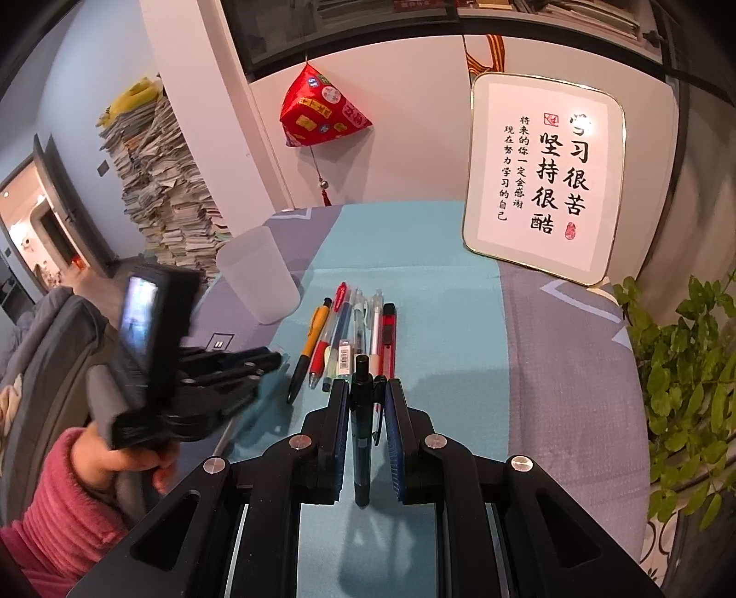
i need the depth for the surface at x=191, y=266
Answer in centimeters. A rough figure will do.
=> 130 centimeters
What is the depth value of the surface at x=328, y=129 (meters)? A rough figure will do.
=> 0.50 meters
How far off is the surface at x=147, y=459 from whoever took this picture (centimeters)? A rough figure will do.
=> 13 centimeters
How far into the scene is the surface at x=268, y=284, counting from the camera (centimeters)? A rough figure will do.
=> 30 centimeters
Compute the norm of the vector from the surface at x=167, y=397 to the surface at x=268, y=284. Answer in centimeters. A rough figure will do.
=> 19 centimeters
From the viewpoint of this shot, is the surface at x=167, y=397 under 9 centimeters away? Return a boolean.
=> False
